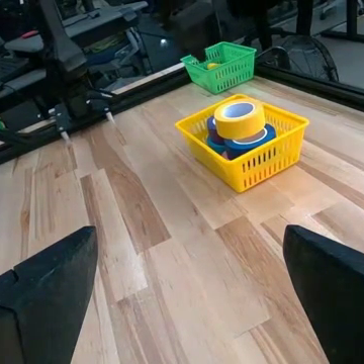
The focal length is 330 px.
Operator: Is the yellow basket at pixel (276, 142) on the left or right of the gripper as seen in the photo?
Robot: Right.
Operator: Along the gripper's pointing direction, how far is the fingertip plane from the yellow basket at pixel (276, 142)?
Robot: 261 mm.
